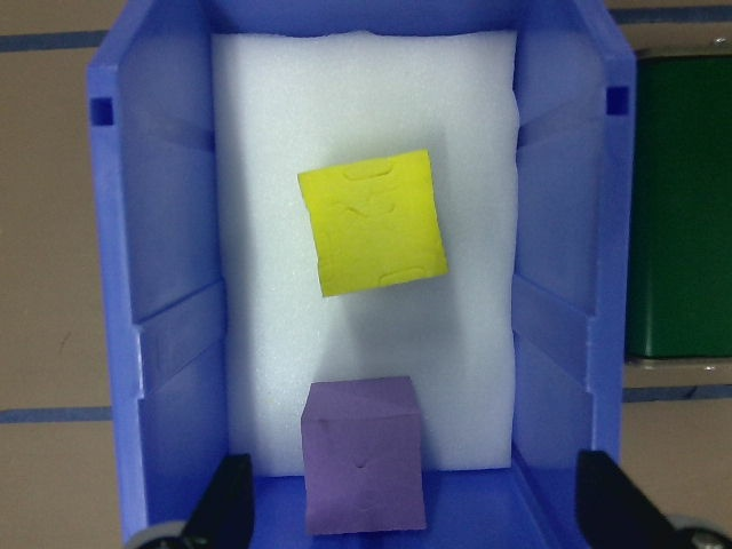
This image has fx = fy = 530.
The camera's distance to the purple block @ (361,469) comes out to 10.2 inches.
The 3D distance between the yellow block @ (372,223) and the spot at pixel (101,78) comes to 4.8 inches.
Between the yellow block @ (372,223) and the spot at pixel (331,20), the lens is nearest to the yellow block @ (372,223).
